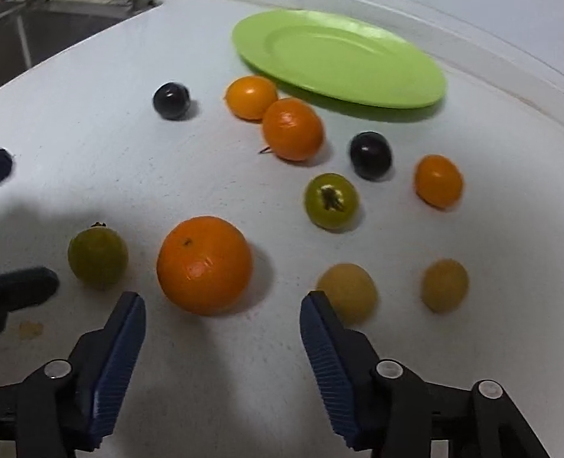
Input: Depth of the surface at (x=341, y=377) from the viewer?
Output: Around 8.2 cm
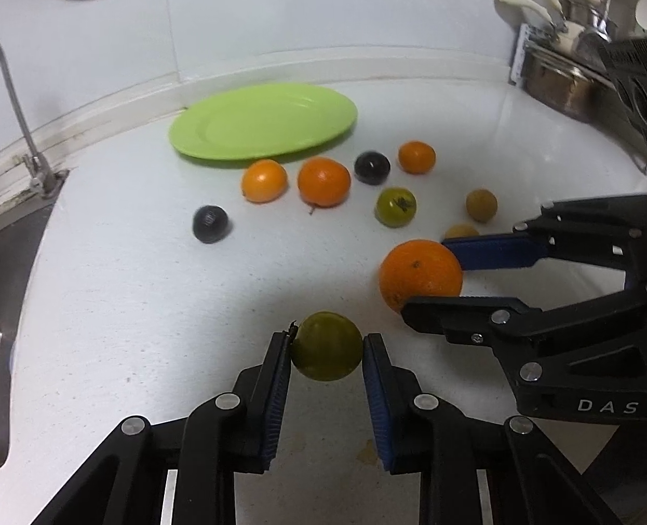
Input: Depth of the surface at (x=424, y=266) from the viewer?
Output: Around 14.0 cm
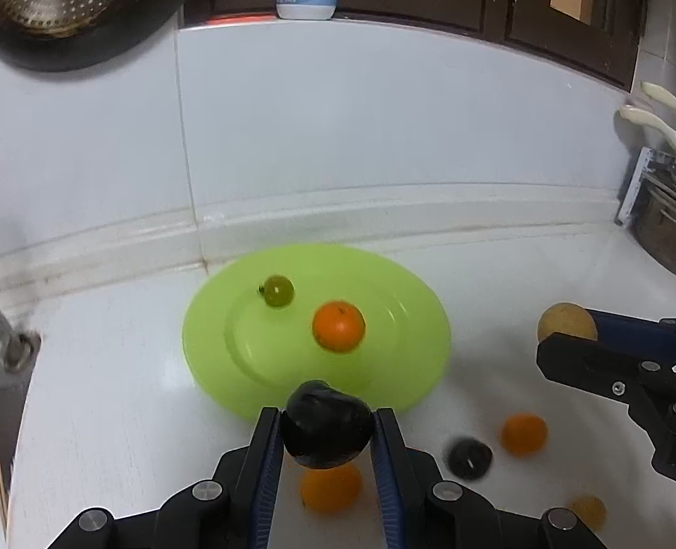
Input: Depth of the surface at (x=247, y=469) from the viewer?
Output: Around 8.4 cm
